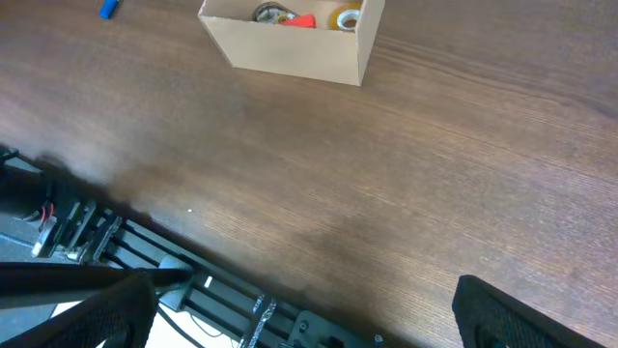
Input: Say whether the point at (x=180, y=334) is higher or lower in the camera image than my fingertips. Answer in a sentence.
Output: The point at (x=180, y=334) is lower in the camera image.
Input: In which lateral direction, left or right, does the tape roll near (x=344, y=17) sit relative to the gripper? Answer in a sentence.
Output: The lateral correction needed for the tape roll near (x=344, y=17) is to the right.
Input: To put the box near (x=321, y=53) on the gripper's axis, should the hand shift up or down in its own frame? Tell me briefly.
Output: Go up.
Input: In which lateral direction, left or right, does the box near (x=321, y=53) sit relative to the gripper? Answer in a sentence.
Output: The lateral correction needed for the box near (x=321, y=53) is to the right.
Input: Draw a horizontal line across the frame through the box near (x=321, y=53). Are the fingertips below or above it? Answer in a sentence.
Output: In the frame, the fingertips are below the box near (x=321, y=53).
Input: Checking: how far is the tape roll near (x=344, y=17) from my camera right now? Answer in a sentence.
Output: Measured from the camera, the tape roll near (x=344, y=17) is 17 inches away.
